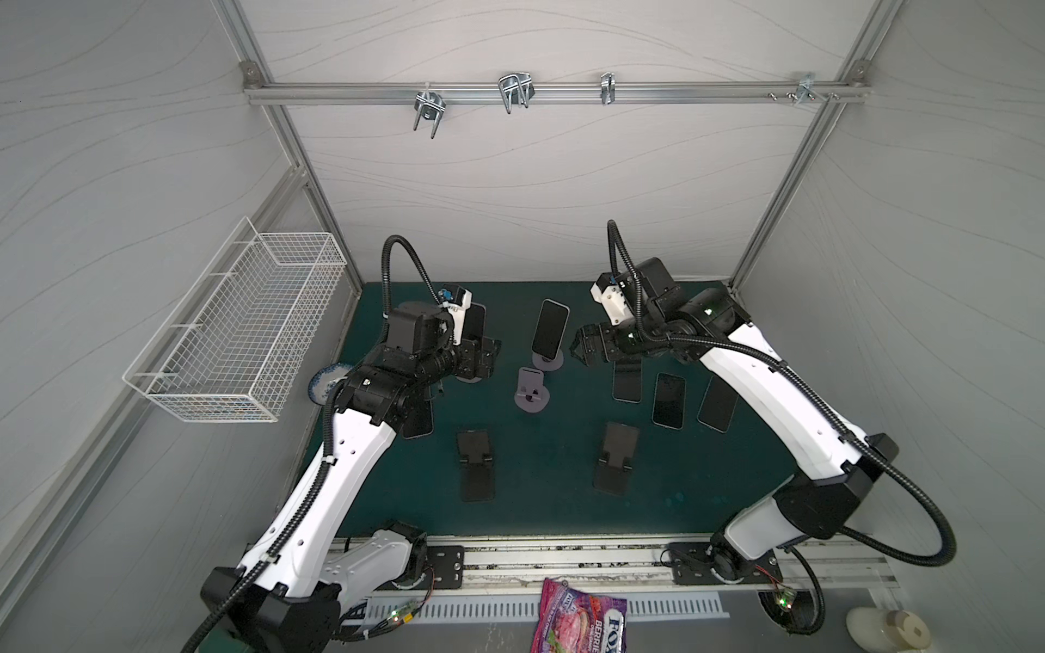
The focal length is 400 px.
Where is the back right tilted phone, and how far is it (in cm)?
(668, 409), 95.6 cm
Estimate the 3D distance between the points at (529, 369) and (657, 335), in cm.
43.7
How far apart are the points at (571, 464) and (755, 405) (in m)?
0.512
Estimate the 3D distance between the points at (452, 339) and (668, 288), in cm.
31.5
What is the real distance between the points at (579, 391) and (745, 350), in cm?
58.2
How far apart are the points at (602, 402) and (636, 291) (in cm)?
50.4
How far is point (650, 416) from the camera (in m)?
0.953
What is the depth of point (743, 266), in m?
1.207
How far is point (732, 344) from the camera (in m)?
0.450
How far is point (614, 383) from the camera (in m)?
1.008
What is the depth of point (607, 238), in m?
0.576
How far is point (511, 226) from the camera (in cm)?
110.3
